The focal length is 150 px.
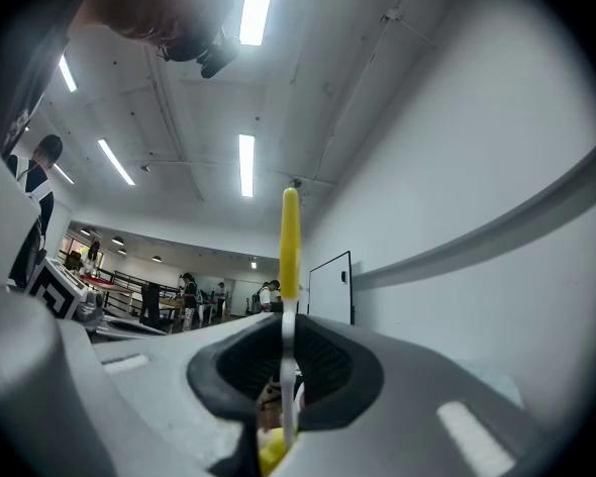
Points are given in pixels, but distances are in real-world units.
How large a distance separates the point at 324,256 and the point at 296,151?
6.258ft

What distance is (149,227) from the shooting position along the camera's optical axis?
10.042ft

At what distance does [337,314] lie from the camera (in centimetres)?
163.7

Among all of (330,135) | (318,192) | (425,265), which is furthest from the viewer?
(318,192)

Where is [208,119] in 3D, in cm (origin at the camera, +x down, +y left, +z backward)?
(-195.9, 143.6, -188.6)

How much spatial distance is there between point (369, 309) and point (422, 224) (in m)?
1.108

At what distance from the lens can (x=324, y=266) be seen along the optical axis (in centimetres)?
228.6

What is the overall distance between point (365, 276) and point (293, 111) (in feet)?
7.956

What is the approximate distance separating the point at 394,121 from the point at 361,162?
715mm

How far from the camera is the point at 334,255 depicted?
234.5 cm

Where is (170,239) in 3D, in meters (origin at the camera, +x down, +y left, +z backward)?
(0.008, 3.258, -3.171)

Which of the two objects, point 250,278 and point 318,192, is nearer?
point 318,192

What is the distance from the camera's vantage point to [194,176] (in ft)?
9.745

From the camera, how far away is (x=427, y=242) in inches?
35.97

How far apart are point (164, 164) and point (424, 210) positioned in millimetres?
4641

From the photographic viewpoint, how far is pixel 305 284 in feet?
11.679

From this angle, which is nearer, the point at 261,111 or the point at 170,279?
the point at 261,111

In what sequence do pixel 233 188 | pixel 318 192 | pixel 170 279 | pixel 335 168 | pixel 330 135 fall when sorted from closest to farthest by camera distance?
pixel 330 135 < pixel 335 168 < pixel 318 192 < pixel 233 188 < pixel 170 279

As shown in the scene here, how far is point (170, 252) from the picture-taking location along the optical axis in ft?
18.382

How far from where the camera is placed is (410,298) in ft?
3.635

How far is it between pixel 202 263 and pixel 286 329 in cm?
694.0

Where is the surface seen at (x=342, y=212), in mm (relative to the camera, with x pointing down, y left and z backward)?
(-404, -707, -2336)

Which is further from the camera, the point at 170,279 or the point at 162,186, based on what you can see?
the point at 170,279
